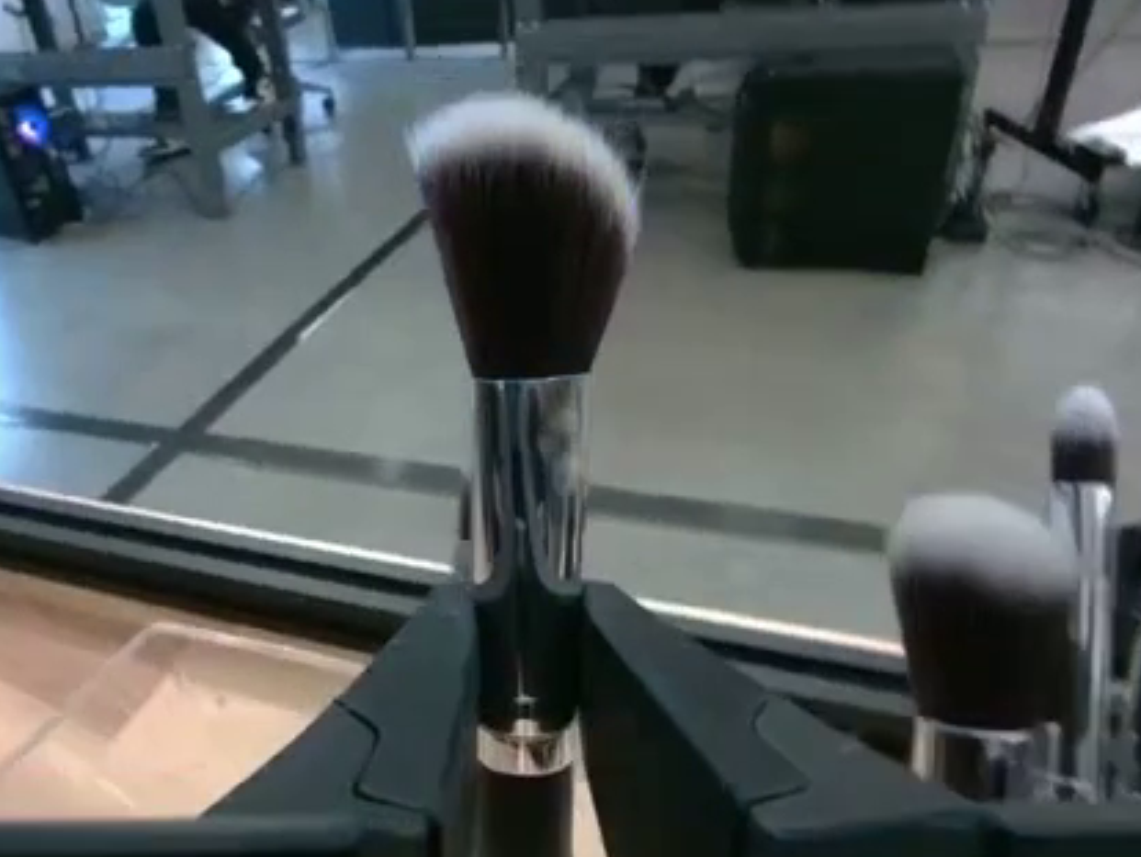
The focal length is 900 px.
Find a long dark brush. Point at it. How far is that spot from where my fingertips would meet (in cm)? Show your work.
Where the fingertips would meet: at (541, 629), depth ≈ 10.9 cm
Long dark brush: at (525, 180), depth ≈ 8.5 cm
Ahead = object depth - fingertip depth = 8.5 - 10.9 = -2.4 cm
Right of the fingertips ≈ -0.4 cm
Down from the fingertips ≈ -4.6 cm
Straight-line distance = √(ahead² + right² + down²) = √((-2.4)² + (-0.4)² + (-4.6)²) = 5.2 cm
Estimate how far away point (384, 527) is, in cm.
161.9
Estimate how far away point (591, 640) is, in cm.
9.4
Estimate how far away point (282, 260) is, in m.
2.699
